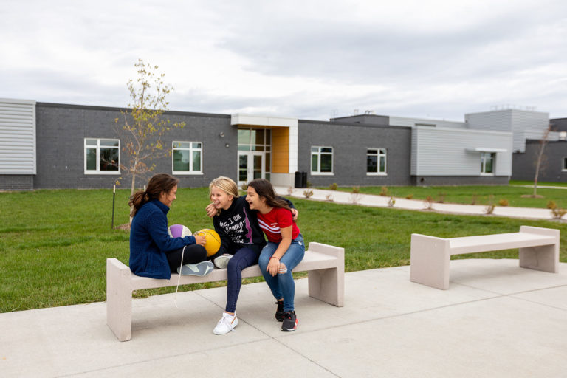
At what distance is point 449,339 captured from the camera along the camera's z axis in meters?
4.14

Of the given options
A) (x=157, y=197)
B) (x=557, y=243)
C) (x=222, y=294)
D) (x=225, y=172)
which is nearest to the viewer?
(x=157, y=197)

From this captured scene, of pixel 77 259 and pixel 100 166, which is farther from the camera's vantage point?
pixel 100 166

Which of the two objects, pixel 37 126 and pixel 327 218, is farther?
pixel 37 126

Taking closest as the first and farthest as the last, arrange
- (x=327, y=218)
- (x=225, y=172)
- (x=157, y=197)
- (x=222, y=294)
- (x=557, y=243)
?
(x=157, y=197), (x=222, y=294), (x=557, y=243), (x=327, y=218), (x=225, y=172)

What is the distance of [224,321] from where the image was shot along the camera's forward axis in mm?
4293

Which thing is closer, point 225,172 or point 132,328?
point 132,328

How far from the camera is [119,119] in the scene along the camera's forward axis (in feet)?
79.6

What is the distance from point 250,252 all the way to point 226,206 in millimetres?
491

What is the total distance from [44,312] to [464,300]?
434cm

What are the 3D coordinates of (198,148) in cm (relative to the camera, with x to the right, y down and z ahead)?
(-464, -219, 2694)

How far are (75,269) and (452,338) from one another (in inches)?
195

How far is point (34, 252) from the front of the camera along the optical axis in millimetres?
7988

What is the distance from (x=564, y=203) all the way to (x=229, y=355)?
20.9m

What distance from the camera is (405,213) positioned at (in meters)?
15.0

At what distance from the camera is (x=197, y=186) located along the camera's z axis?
2689cm

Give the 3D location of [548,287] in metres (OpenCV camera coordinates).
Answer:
(3.27, 1.21, 6.10)

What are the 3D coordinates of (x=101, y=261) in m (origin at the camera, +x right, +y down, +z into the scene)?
(-2.66, 1.06, 7.24)

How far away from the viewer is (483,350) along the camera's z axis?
391 centimetres

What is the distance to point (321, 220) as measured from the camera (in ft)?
44.0

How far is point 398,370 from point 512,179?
54819 millimetres

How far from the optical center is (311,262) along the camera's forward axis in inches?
193

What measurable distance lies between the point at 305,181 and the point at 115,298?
2494 cm
